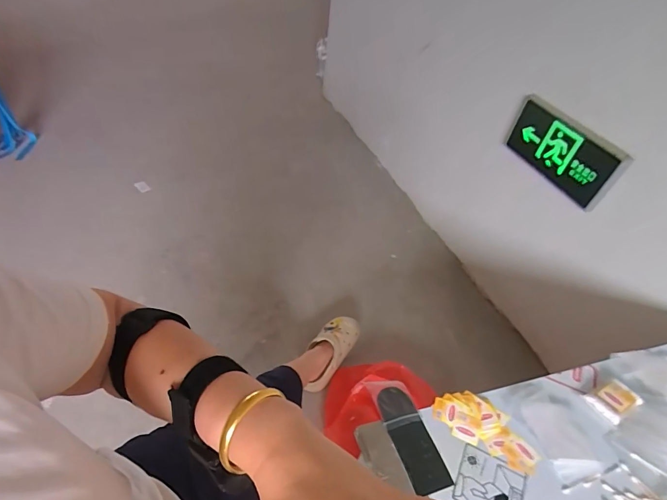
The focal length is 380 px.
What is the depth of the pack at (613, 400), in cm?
64.2
